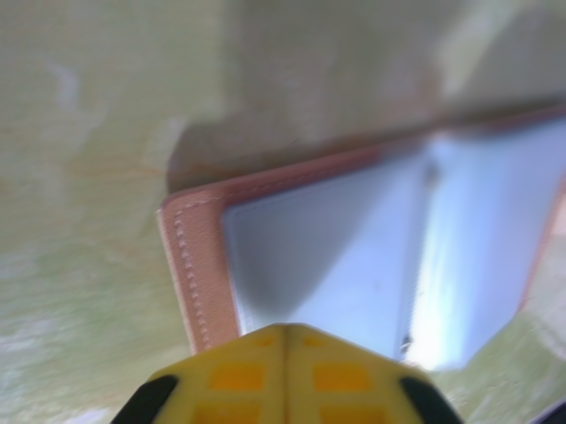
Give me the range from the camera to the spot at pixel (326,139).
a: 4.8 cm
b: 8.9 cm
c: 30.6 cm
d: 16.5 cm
b
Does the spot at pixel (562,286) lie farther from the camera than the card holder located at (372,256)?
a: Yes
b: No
a
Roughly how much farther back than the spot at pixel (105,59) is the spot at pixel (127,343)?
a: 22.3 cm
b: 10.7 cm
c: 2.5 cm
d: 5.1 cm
c
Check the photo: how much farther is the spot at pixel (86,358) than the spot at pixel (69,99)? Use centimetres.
2.1 cm
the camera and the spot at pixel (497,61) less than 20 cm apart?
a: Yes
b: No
a
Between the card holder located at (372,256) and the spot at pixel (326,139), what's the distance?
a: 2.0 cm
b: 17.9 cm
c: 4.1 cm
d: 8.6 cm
c
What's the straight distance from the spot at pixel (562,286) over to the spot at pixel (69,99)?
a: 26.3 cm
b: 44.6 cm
a
